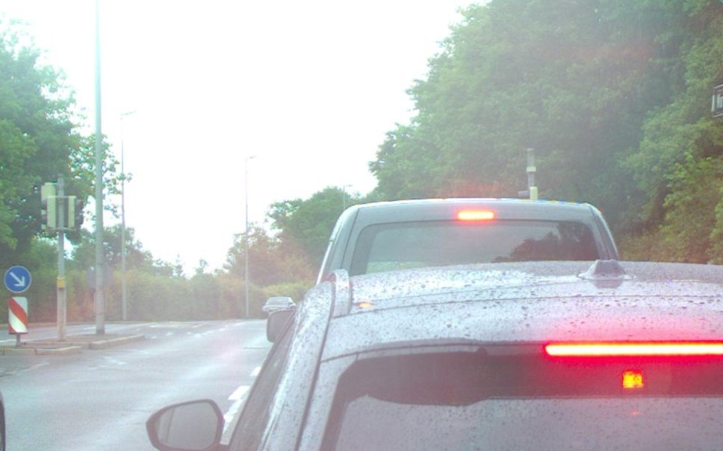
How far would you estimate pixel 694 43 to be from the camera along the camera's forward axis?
224 ft

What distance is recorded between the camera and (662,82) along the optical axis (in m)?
64.7

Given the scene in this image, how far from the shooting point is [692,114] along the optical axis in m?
59.7

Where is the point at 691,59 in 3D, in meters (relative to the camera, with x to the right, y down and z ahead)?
(8.22, -4.11, 63.66)

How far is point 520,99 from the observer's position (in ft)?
221

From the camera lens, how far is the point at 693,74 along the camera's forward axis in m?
64.3

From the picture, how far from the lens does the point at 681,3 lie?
224ft

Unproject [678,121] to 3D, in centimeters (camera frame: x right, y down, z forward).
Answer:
(743, -242, 5978)

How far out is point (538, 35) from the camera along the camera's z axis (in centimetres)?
7176

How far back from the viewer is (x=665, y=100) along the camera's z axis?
7010 cm

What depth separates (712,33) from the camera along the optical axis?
207ft
